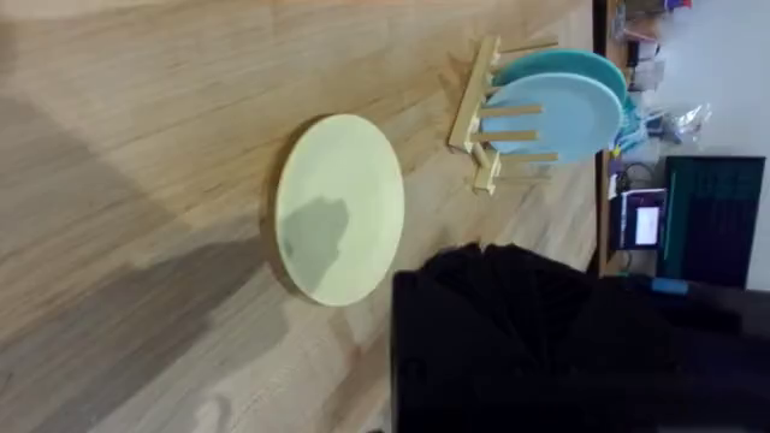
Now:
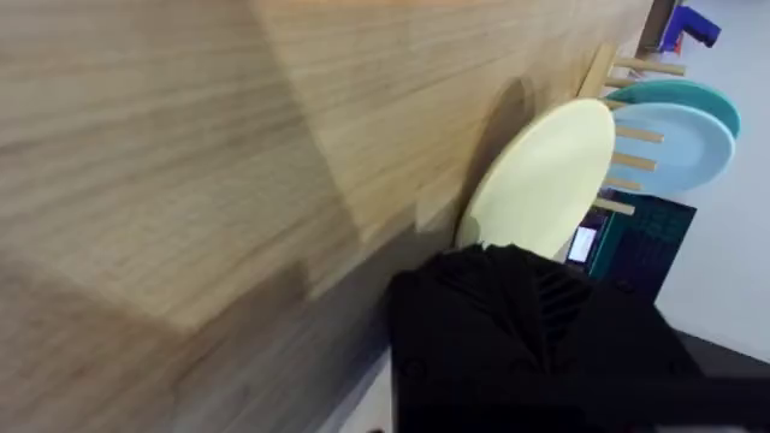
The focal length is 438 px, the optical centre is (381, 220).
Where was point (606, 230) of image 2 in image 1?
[670, 205]
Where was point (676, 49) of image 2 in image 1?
[689, 3]
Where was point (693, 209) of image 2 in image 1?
[762, 159]
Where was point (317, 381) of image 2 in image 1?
[110, 372]
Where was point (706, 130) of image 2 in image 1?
[586, 90]
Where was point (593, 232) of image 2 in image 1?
[657, 210]
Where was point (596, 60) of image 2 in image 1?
[480, 53]
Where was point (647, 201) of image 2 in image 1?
[706, 163]
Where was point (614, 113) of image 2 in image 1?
[497, 97]
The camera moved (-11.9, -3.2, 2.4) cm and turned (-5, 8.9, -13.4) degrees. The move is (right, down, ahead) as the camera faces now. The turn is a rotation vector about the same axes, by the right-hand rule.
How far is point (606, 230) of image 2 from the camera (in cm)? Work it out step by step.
In image 1: (670, 205)
Lens distortion: small
Corrected for the turn = (670, 205) rotated by (5, -8.9, 13.4) degrees = (582, 224)
Parallax in x = 582 - 606 = -24 px
Pixels from centre = 582 - 381 = 201 px
Depth = (focal length * move right - pixels from centre * move ahead) / parallax = (438 * (-11.9) - 201 * 2.4) / (-24) = (-5212.2 - 482.4) / (-24) = -5694.6 / (-24) = 237.3 cm
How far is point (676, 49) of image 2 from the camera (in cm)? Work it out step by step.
In image 1: (689, 3)
Lens distortion: small
Corrected for the turn = (689, 3) rotated by (5, -8.9, 13.4) degrees = (648, 45)
Parallax in x = 648 - 676 = -28 px
Pixels from centre = 648 - 381 = 267 px
Depth = (focal length * move right - pixels from centre * move ahead) / parallax = (438 * (-11.9) - 267 * 2.4) / (-28) = (-5212.2 - 640.8) / (-28) = -5853 / (-28) = 209.0 cm
